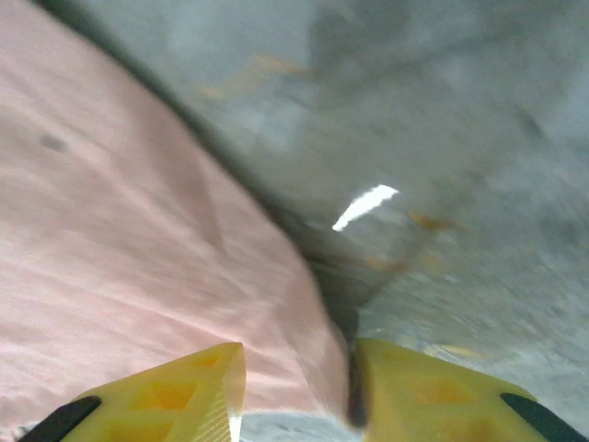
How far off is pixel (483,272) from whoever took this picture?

I'd say 71 mm.

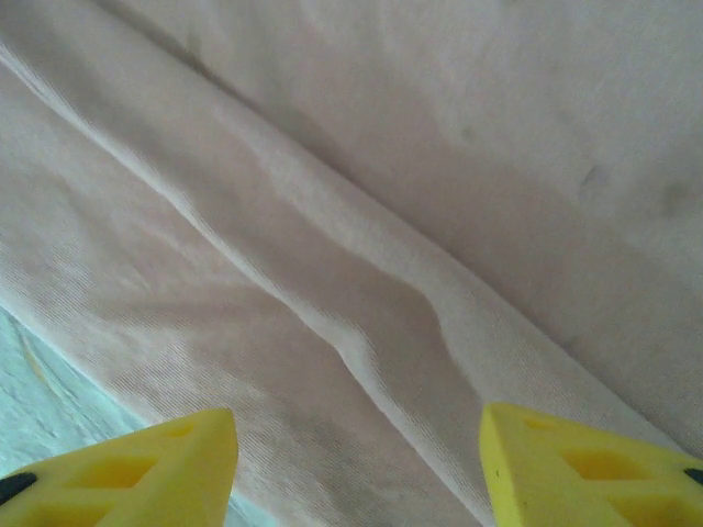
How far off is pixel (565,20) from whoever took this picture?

I'd say 105 mm.

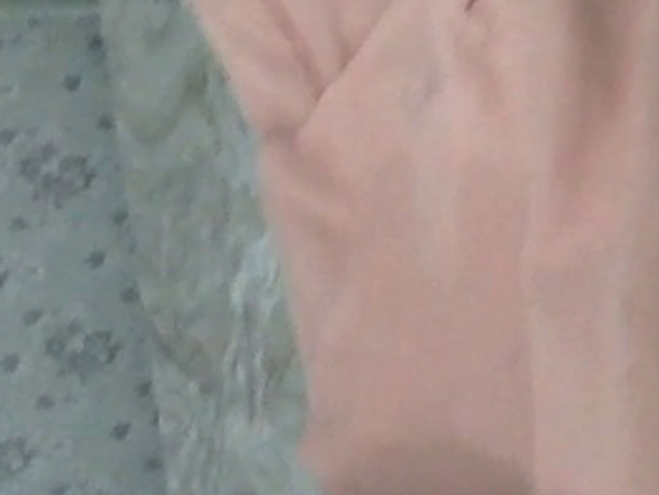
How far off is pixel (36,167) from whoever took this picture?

I'd say 632 mm.

